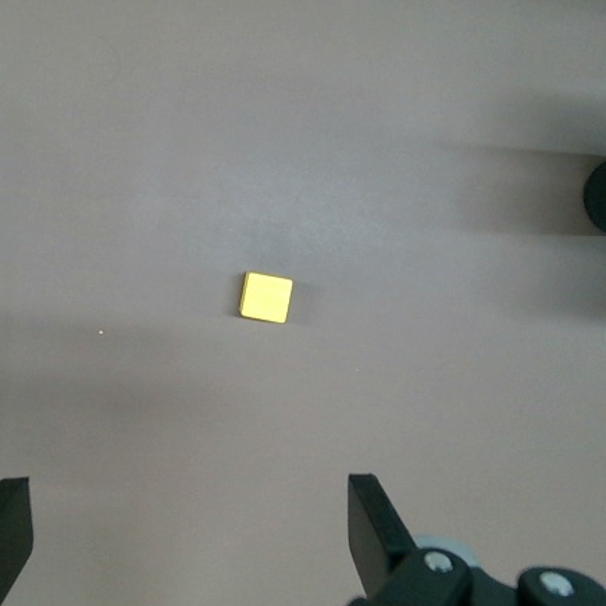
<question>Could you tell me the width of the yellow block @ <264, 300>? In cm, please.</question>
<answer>5.1cm</answer>
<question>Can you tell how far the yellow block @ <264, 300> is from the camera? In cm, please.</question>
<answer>59.7cm</answer>
